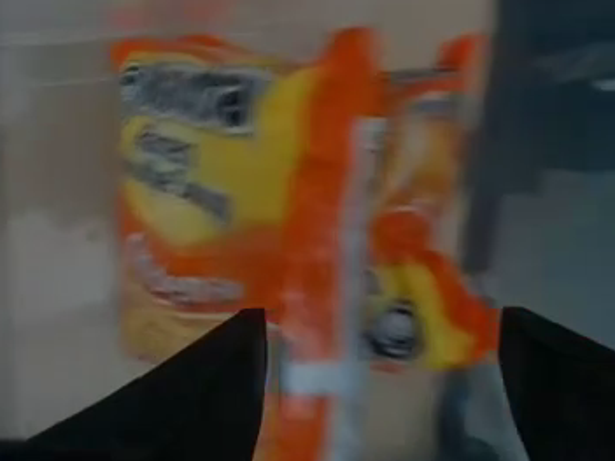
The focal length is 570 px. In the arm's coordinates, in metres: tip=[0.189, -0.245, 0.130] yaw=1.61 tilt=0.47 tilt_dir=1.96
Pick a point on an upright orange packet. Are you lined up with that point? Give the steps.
Upright orange packet: at (321, 295)
Spot straight below the gripper: (344, 305)
Error right in the picture ≈ -0.005 m
Error up in the picture ≈ 0.003 m
Picture right, in the arm's axes = (cos(yaw), sin(yaw)) = (cos(1.61), sin(1.61)) = (-0.039, 0.999)
Picture up, in the arm's axes = (-sin(yaw), cos(yaw)) = (-0.999, -0.039)
Move = error right × picture right + error up × picture up = -0.005 × (-0.039, 0.999) + 0.003 × (-0.999, -0.039) = (-0.003, -0.005) m
Target = tip + move = (0.189, -0.245) + (-0.003, -0.005) = (0.186, -0.250) m
Length of the move = √((-0.003)² + (-0.005)²) = 0.006 m
Lined up (within 0.02 m)? 0.006 < 0.02, so yes
